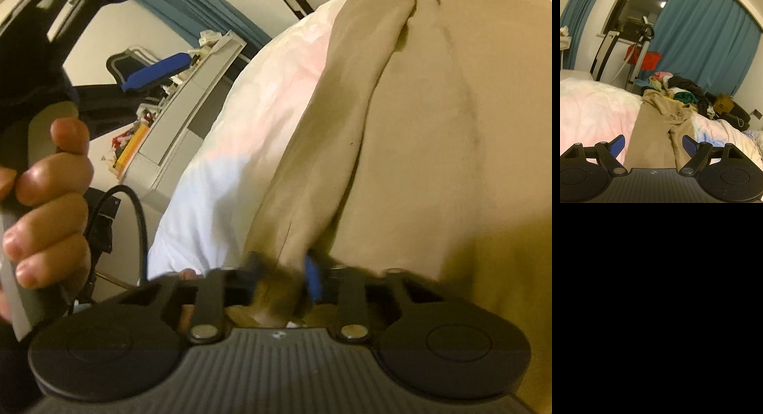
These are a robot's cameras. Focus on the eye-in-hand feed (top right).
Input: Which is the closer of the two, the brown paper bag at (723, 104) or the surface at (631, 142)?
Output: The surface at (631, 142).
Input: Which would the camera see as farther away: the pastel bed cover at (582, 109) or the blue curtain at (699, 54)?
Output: The blue curtain.
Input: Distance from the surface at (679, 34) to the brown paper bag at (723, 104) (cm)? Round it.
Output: About 118cm.
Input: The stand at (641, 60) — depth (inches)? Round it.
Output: About 37in.
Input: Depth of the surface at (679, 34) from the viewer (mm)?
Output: About 1320mm.
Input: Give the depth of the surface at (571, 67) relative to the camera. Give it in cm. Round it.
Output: About 127cm.
